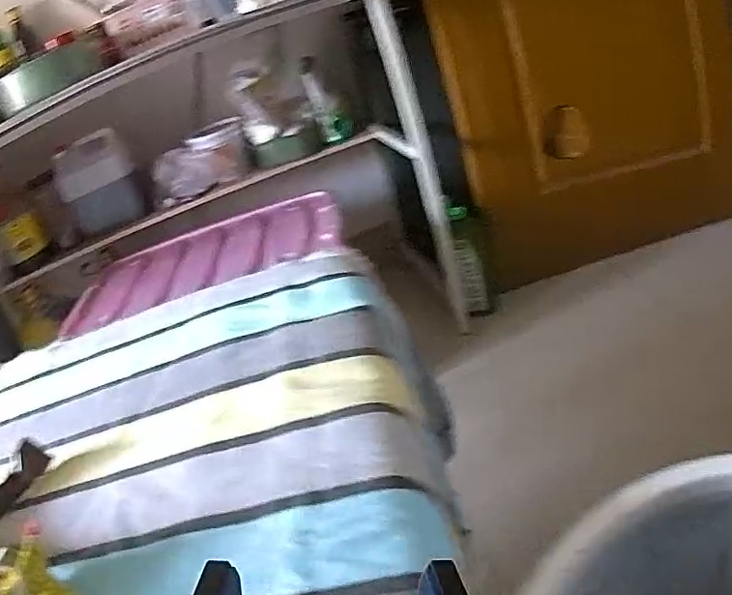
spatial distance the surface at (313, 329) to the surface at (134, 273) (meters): 0.869
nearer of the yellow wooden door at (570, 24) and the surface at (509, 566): surface at (509, 566)
